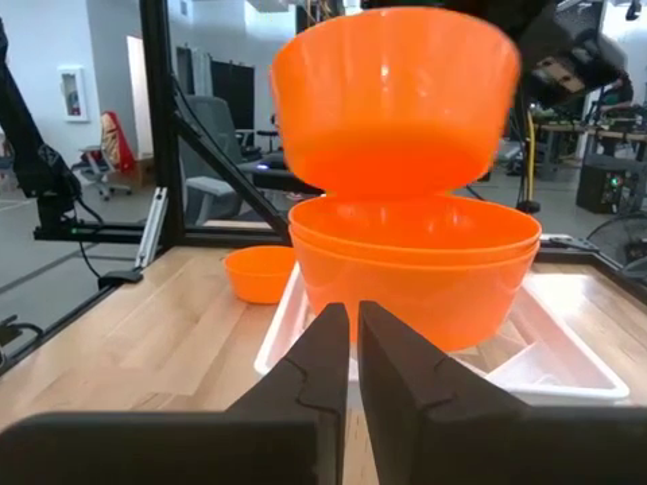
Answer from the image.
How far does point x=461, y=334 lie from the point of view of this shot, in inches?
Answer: Looks like 6.9 in.
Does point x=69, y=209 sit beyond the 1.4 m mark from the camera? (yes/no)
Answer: No.
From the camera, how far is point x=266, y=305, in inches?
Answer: Roughly 22.2 in.
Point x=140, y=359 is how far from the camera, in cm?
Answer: That's 43.9 cm.
